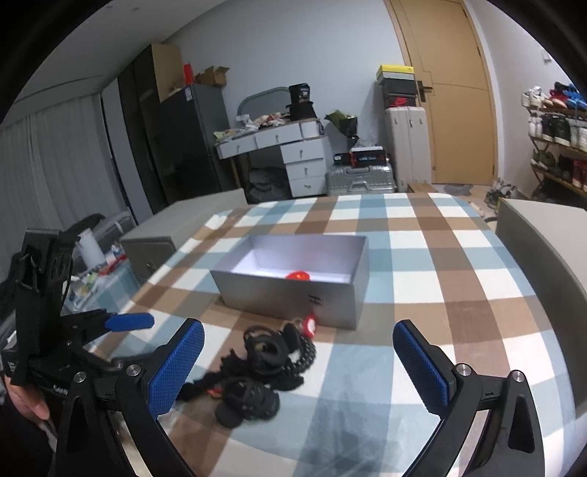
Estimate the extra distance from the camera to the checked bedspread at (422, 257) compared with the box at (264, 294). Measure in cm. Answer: ~5.8 cm
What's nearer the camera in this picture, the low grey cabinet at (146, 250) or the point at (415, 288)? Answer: the point at (415, 288)
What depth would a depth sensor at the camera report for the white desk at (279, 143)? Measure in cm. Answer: ~165.2 cm
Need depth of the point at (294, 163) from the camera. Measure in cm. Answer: ~173.6 cm
